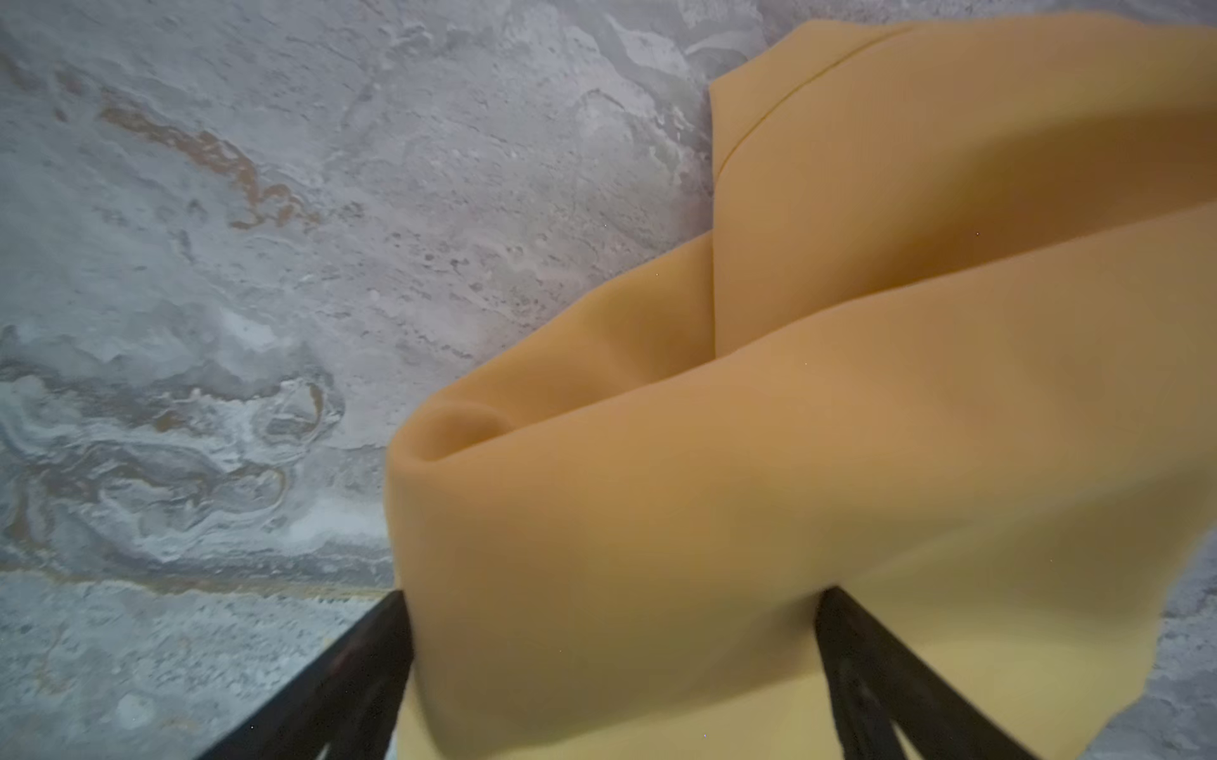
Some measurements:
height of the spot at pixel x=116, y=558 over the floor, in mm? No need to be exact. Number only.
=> 0
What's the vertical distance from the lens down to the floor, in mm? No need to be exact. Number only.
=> 147
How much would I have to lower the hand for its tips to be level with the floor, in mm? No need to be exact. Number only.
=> 52
